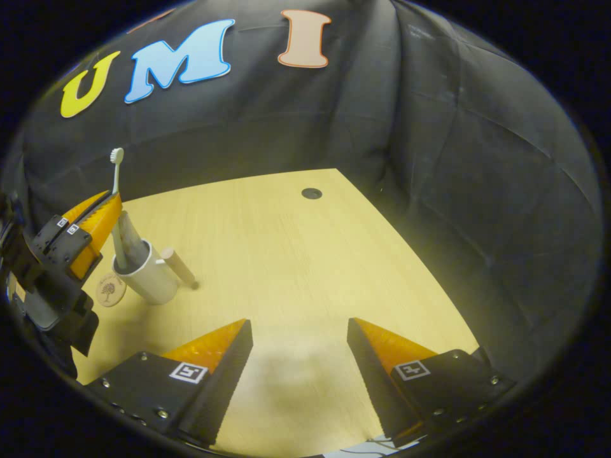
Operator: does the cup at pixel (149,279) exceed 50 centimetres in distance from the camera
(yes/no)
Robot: no
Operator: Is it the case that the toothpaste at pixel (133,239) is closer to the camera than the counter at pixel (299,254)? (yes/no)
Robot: yes
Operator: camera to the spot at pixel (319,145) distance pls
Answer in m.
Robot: 0.607 metres
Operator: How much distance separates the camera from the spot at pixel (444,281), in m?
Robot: 0.486 metres
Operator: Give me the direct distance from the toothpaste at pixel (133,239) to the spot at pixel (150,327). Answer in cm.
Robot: 16.6 centimetres
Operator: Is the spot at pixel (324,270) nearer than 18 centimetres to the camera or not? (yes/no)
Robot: no
